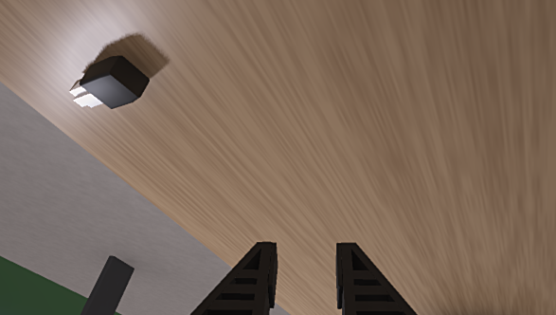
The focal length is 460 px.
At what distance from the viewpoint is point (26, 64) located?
0.721 ft

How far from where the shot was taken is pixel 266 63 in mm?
171

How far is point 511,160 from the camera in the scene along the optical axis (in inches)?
7.05

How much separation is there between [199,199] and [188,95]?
113mm

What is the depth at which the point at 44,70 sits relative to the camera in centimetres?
22.0

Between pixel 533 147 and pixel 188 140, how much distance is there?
0.158 m

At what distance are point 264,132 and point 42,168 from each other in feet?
7.716

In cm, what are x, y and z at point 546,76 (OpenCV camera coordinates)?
(8.4, -2.5, 13.9)

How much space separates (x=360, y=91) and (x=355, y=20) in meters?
0.034

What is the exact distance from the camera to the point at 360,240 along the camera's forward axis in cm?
28.8

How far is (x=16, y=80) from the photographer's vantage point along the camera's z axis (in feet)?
0.770

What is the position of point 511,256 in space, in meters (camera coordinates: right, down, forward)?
(0.128, 0.054, 0.250)

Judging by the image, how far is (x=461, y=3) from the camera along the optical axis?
0.125m

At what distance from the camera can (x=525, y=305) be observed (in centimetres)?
30.7
